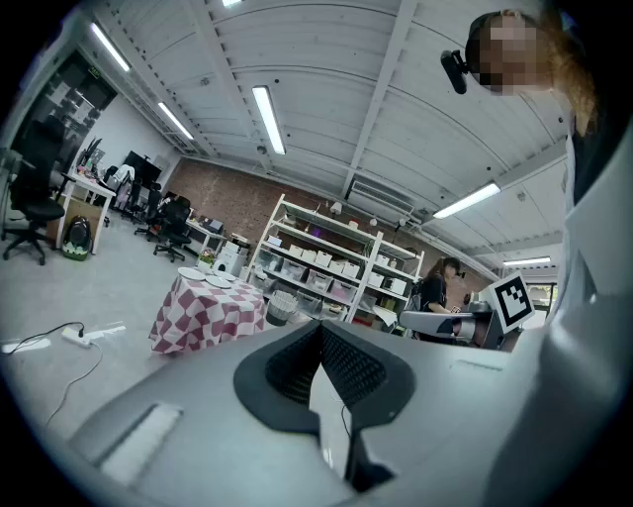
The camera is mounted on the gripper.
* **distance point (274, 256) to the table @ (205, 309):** 2.0 m
